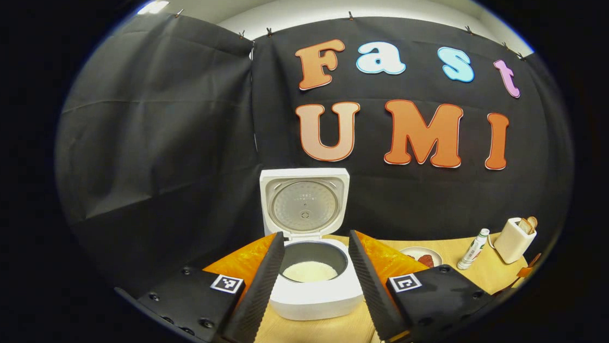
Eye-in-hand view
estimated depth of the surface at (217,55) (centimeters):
66.4
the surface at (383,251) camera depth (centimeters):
10.5
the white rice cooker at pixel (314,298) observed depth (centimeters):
26.9
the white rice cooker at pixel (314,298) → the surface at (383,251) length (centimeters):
28.6
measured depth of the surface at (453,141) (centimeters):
51.0
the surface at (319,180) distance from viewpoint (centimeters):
44.3
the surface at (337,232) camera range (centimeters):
88.8
